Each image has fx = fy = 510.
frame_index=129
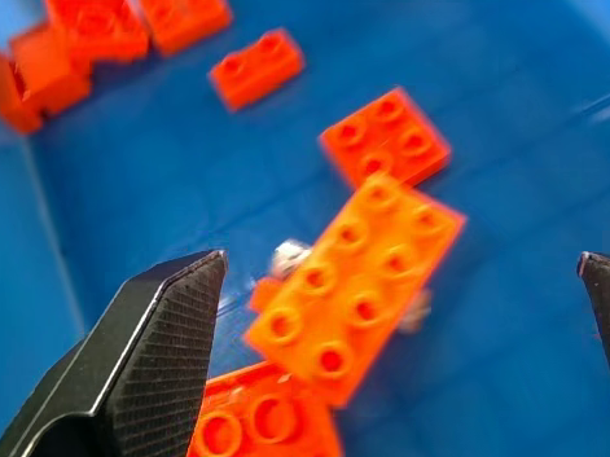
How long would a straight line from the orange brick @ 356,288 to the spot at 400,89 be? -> Roughly 0.088 m.
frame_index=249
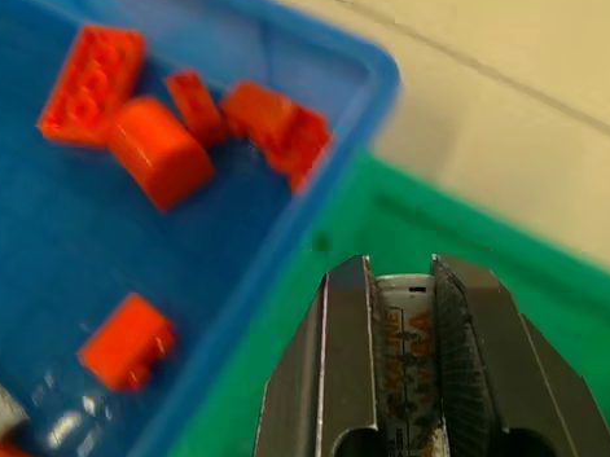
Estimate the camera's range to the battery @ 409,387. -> Somewhere near 0.085 m.
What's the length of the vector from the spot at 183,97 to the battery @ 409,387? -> ~0.191 m
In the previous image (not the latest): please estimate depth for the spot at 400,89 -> The depth is 0.193 m.
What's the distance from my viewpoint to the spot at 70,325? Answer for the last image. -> About 0.215 m from the camera.
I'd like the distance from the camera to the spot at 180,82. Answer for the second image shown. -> Roughly 0.240 m from the viewpoint.
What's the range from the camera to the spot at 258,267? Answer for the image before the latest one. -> Its depth is about 0.181 m.
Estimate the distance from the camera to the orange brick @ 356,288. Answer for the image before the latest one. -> Maybe 0.145 m.
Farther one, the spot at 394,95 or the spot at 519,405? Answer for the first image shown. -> The spot at 394,95 is farther.
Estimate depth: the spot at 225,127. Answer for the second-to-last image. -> Roughly 0.204 m.
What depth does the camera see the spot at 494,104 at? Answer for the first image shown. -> About 0.183 m.
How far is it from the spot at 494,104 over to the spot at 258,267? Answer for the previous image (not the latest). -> Estimated: 0.103 m.
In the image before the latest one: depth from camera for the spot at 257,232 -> Somewhere near 0.186 m.
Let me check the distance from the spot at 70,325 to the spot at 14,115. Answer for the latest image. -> I get 0.113 m.
